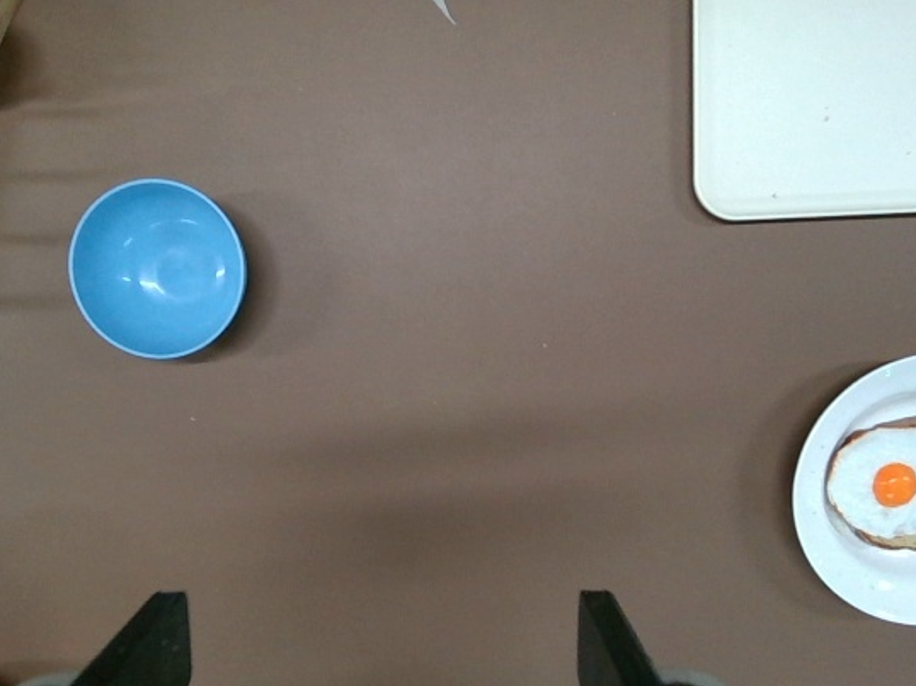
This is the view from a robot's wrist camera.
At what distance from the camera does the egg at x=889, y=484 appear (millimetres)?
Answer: 529 millimetres
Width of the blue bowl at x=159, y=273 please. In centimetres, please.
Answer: 13.2 centimetres
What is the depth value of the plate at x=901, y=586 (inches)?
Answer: 21.1 inches
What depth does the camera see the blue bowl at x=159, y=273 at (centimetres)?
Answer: 53.6 centimetres
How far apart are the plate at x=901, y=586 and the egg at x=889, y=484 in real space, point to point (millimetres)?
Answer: 87 millimetres
